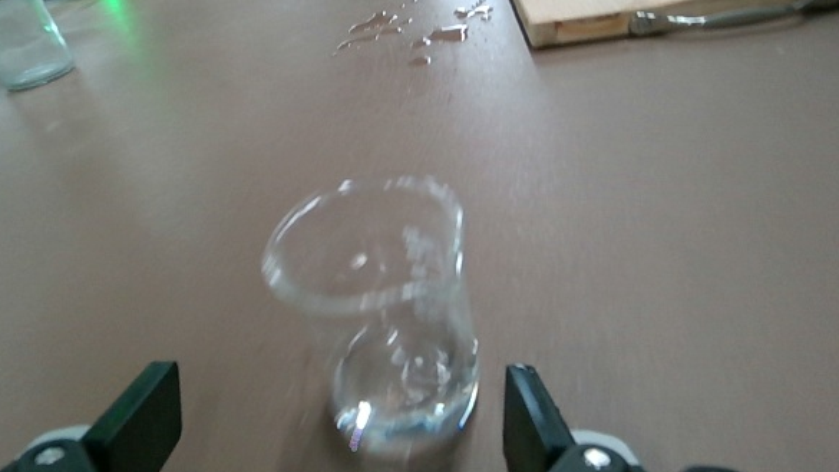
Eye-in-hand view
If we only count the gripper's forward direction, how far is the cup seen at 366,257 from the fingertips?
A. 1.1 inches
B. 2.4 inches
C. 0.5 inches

B

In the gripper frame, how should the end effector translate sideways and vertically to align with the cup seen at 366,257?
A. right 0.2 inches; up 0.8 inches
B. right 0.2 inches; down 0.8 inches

A

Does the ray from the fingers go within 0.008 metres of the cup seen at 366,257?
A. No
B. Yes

A

